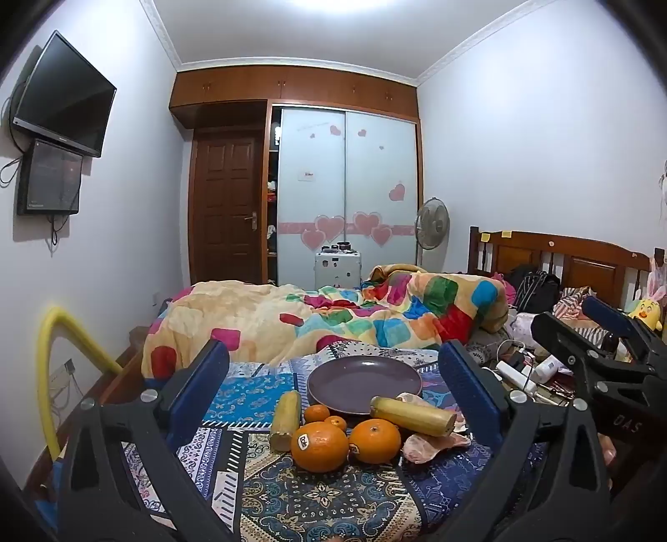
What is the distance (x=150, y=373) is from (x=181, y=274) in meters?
2.296

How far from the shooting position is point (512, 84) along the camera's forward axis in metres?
1.063

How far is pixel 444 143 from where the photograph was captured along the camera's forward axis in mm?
1974

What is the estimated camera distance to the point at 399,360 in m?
0.495

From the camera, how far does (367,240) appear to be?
236.6 cm

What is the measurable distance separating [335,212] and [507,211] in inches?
57.33

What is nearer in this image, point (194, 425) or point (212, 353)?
point (194, 425)

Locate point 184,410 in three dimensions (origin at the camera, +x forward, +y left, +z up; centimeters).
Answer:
(6.9, 5.3, -5.0)

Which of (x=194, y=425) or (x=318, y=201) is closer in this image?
(x=194, y=425)

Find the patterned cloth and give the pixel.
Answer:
[292,500]

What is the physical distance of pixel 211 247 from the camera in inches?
102.64

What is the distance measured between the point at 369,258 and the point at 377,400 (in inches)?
83.37

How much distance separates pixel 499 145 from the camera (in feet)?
4.448

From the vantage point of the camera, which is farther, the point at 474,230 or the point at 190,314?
the point at 474,230

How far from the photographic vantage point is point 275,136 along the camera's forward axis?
6.928 ft

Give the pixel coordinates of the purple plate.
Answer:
(365, 382)

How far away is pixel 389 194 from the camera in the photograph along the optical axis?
2356 millimetres

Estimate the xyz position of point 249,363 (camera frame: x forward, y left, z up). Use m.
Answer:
(0.575, 0.208, -0.233)

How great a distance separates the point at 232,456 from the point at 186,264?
2.804m
